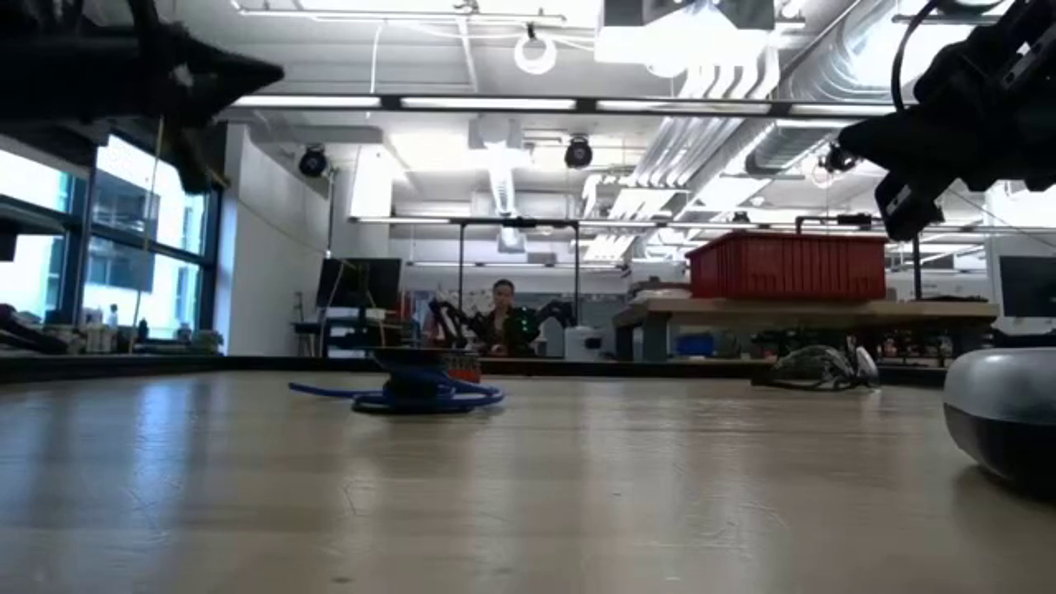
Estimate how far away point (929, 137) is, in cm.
35.7
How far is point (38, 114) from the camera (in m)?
0.381
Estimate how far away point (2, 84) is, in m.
0.360
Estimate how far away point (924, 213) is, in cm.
41.5
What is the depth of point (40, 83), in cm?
36.8
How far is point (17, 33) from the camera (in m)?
0.387
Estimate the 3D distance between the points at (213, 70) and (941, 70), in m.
0.553
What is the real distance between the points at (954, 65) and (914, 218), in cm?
11.3
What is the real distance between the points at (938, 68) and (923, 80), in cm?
1.5
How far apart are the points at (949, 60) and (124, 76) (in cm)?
60.3
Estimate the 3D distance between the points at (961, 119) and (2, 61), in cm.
63.6
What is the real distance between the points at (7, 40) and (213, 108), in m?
0.124
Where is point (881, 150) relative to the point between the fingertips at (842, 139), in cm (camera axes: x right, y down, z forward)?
2.2, 1.1, -1.0
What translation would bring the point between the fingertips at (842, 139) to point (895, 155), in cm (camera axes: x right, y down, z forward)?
3.4, 1.3, -0.5
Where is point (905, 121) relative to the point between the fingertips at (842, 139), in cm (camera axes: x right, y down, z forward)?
3.5, -0.9, -1.3
